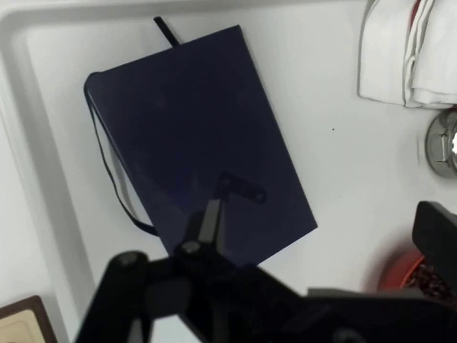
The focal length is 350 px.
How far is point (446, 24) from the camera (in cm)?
38.5
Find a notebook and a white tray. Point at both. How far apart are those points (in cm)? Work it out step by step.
Notebook: at (178, 103), depth: about 29.3 cm
White tray: at (52, 41), depth: about 27.4 cm
Gap in the image plane: about 10.5 cm
Depth gap = 29.3 - 27.4 = 1.9 cm
Straight-line distance = sqrt(gap in the image plane^2 + depth gap^2) = sqrt(10.5^2 + 1.9^2) = 10.7 cm
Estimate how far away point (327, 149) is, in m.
0.382
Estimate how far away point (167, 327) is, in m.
0.323
